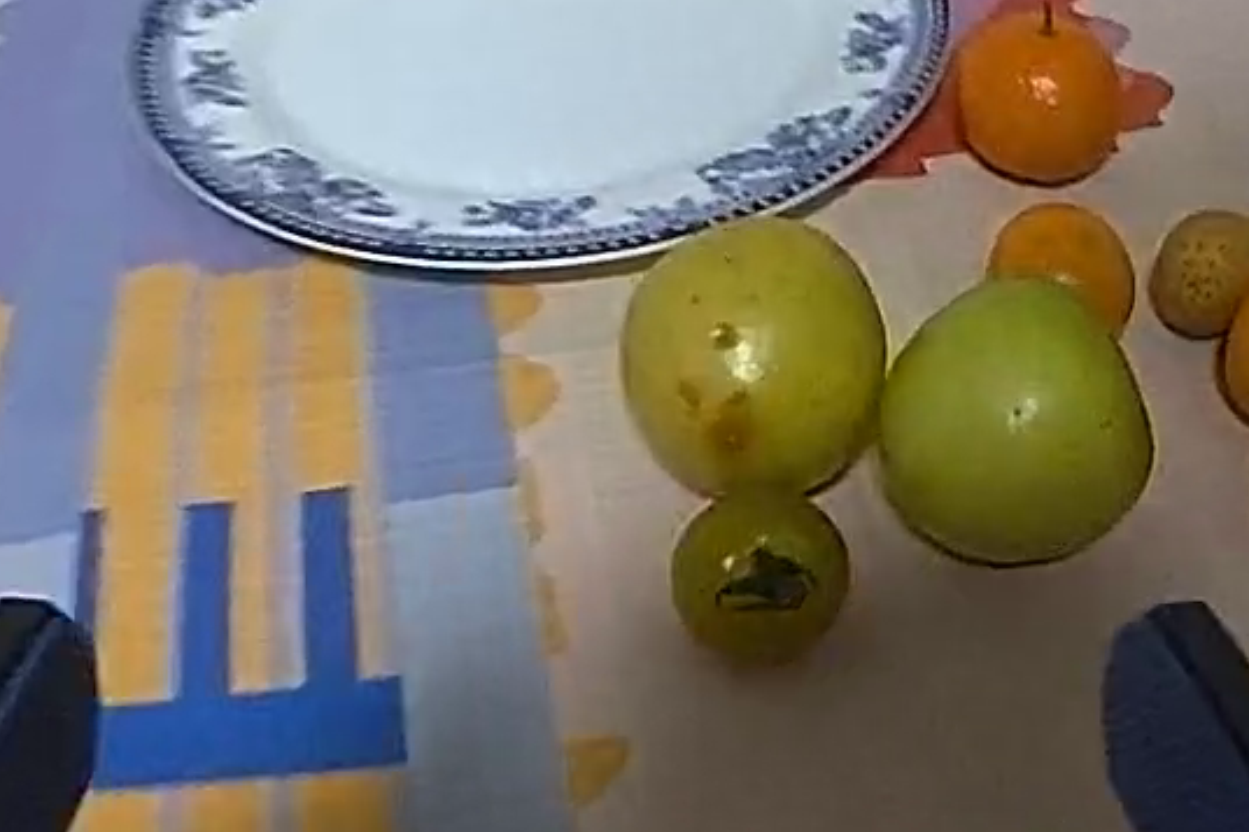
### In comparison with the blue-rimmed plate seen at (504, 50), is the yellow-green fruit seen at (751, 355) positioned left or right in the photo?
Right.

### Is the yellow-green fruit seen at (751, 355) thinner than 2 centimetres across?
No.

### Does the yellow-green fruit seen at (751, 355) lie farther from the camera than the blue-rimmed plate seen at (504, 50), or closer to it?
Closer.

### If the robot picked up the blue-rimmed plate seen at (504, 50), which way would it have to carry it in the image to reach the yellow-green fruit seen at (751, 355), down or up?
Down.

